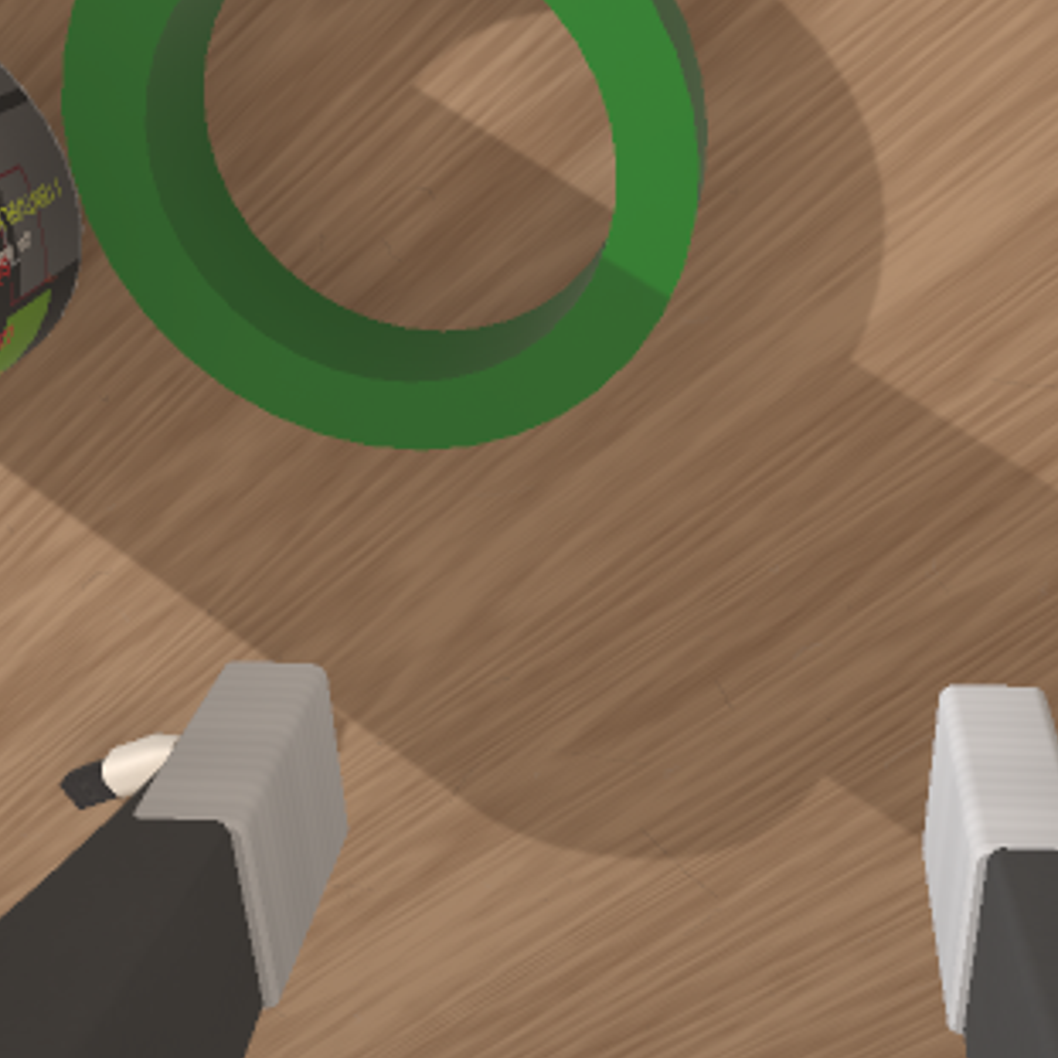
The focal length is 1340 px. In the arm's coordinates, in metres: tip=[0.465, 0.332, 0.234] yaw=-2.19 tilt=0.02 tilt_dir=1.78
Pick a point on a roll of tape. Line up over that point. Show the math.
Roll of tape: pixel (188, 202)
Going straight down, the gripper lands at: (712, 270)
Gap right in the picture: about -0.089 m
Gap up in the picture: about 0.014 m
Picture right, in the arm's axes = (cos(yaw), sin(yaw)) = (cos(-2.19), sin(-2.19)) = (-0.580, -0.814)
Picture up, in the arm's axes = (-sin(yaw), cos(yaw)) = (0.814, -0.580)
Move = gap right * picture right + gap up * picture up = -0.089 * (-0.580, -0.814) + 0.014 * (0.814, -0.580) = (0.063, 0.064) m
New position = tip + move = (0.465, 0.332) + (0.063, 0.064) = (0.528, 0.396) m
Distance to move = sqrt(0.063^2 + 0.064^2) = 0.090 m
Lined up before moving (within 0.02 m)? 0.090 >= 0.02, so no
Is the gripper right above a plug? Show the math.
Plug: pixel (117, 770)
Going straight down, the gripper lands at: (712, 270)
Gap right in the picture: about -0.129 m
Gap up in the picture: about -0.118 m
Picture right, in the arm's axes = (cos(yaw), sin(yaw)) = (cos(-2.19), sin(-2.19)) = (-0.580, -0.814)
Picture up, in the arm's axes = (-sin(yaw), cos(yaw)) = (0.814, -0.580)
Move = gap right * picture right + gap up * picture up = -0.129 * (-0.580, -0.814) + (-0.118) * (0.814, -0.580) = (-0.021, 0.173) m
New position = tip + move = (0.465, 0.332) + (-0.021, 0.173) = (0.444, 0.505) m
Distance to move = sqrt((-0.021)^2 + 0.173^2) = 0.174 m
Lined up (within 0.02 m)? 0.174 >= 0.02, so no
